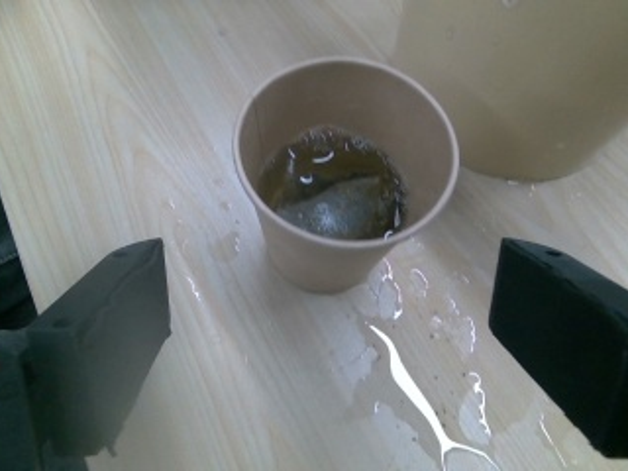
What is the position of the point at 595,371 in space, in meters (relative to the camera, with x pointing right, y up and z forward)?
(0.046, -0.023, 0.073)

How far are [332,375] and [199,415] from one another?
0.06 meters

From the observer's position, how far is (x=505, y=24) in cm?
16.5

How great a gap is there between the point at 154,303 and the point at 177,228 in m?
0.13

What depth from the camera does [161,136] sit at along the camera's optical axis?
9.12 inches

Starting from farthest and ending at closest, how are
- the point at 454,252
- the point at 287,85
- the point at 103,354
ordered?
the point at 454,252, the point at 287,85, the point at 103,354

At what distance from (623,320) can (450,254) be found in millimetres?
150

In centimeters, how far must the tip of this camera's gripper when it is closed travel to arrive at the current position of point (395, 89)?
7.9

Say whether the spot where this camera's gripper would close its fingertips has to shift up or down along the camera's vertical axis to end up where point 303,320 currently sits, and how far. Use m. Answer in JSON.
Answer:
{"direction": "down", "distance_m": 0.033}

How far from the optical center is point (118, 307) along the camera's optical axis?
72mm

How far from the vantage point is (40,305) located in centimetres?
18.8

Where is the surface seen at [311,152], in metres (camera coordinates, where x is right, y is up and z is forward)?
(-0.002, 0.036, 0.182)

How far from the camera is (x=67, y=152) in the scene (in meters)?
0.22

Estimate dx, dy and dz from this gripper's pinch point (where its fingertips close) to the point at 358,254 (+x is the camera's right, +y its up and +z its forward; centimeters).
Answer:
(1.0, 0.1, 1.9)

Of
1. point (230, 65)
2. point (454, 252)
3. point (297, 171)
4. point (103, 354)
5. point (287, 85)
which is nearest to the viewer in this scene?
point (103, 354)

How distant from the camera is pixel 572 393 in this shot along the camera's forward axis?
3.07 inches

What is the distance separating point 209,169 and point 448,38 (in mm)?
131

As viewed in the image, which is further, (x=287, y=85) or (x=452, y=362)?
(x=452, y=362)

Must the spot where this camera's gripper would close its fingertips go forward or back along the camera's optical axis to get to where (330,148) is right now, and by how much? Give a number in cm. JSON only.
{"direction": "forward", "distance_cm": 7.0}

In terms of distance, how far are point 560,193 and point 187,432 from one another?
0.730 feet

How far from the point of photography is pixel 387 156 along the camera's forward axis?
0.591 ft

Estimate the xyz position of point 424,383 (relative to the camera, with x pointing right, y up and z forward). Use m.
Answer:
(0.048, -0.065, 0.190)

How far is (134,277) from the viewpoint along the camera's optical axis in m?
0.08

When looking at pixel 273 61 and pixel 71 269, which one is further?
pixel 273 61

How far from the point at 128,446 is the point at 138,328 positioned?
0.12m

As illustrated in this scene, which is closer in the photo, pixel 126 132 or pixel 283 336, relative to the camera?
pixel 283 336

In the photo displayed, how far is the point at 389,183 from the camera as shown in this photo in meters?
0.18
